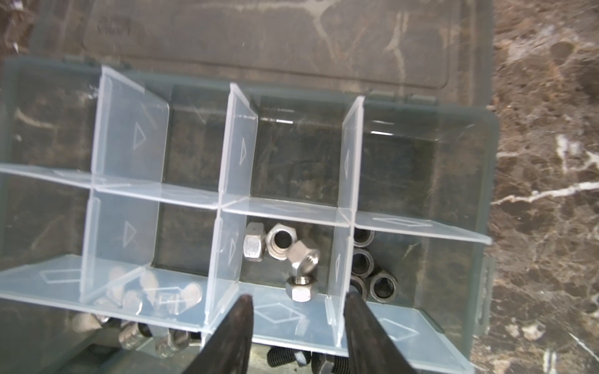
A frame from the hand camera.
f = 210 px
If the arm was aimed at the lid but stopped at the silver nut at [302, 255], on which side of its target did it miss, left or right?
1) left
2) right
1
Is the lid closest to the left or right edge of the photo?
1) right
2) left
1
